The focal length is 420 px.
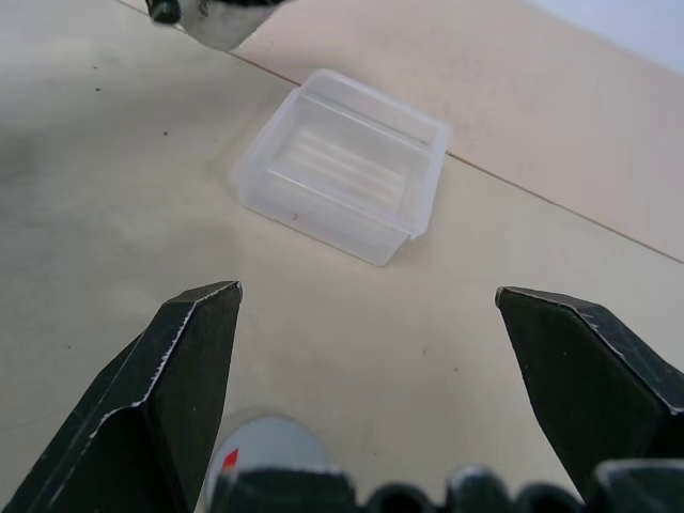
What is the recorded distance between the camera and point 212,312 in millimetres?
83

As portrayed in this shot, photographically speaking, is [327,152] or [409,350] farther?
[327,152]

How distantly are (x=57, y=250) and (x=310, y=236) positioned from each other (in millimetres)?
125

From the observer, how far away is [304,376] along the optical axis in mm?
192

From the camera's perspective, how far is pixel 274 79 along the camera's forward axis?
12.60 inches

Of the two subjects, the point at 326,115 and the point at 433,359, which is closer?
the point at 433,359

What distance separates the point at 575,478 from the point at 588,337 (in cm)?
2.6

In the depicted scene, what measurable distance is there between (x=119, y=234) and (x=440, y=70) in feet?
1.08

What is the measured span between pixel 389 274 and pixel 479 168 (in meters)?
0.14

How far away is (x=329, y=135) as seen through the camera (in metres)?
0.30

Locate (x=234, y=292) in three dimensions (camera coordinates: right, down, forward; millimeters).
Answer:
(-24, 9, 101)

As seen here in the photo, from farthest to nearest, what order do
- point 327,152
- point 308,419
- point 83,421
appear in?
point 327,152 → point 308,419 → point 83,421

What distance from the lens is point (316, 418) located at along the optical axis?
18.3 cm

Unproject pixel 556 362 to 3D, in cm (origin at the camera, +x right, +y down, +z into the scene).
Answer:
(4.2, 2.0, 7.9)

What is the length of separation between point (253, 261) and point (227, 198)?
4.6 cm

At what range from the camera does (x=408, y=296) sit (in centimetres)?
23.2

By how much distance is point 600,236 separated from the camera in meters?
0.32

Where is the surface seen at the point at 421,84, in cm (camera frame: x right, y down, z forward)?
(7.6, -15.1, 37.2)

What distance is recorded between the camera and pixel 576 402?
0.07m

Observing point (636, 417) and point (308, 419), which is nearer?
point (636, 417)

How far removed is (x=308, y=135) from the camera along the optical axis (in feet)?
0.96

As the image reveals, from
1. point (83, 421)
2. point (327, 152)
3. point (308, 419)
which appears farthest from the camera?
point (327, 152)

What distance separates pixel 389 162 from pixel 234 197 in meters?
0.11
